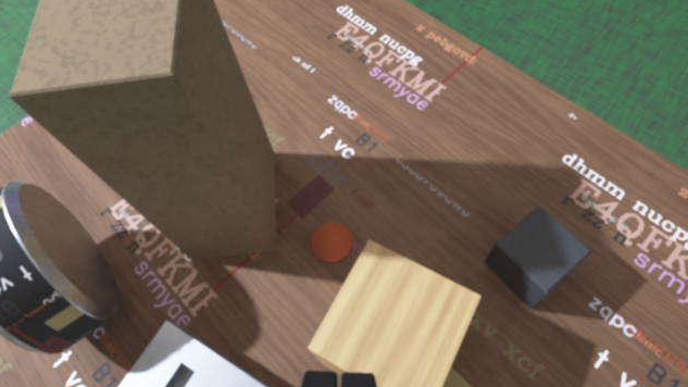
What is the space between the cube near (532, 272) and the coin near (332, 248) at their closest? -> 74 millimeters
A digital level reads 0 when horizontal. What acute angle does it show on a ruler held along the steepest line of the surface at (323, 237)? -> 0 deg
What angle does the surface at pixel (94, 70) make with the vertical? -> 90 deg
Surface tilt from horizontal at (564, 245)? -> 0 deg
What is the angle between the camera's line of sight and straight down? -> 27 deg
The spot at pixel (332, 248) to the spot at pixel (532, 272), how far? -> 108 millimeters
